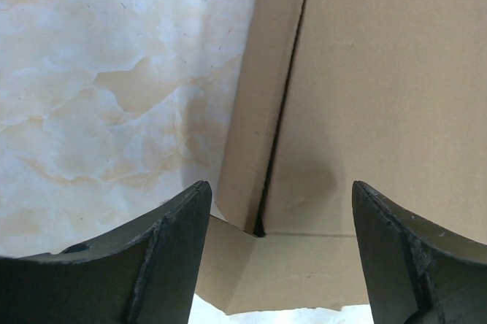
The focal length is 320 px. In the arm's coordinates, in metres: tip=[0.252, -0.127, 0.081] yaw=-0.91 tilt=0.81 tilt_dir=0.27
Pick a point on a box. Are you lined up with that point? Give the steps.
Box: pixel (411, 81)
Going straight down, the gripper lands at: (280, 189)
Offset right in the picture ≈ 0.079 m
Offset up in the picture ≈ 0.054 m
Picture right, in the arm's axes = (cos(yaw), sin(yaw)) = (cos(-0.91), sin(-0.91)) = (0.614, -0.790)
Picture up, in the arm's axes = (-sin(yaw), cos(yaw)) = (0.790, 0.614)
Move = offset right * picture right + offset up * picture up = 0.079 * (0.614, -0.790) + 0.054 * (0.790, 0.614) = (0.091, -0.029) m
New position = tip + move = (0.252, -0.127) + (0.091, -0.029) = (0.343, -0.156) m
Distance to move = sqrt(0.091^2 + (-0.029)^2) = 0.096 m
Lined up (within 0.02 m)? 0.096 >= 0.02, so no
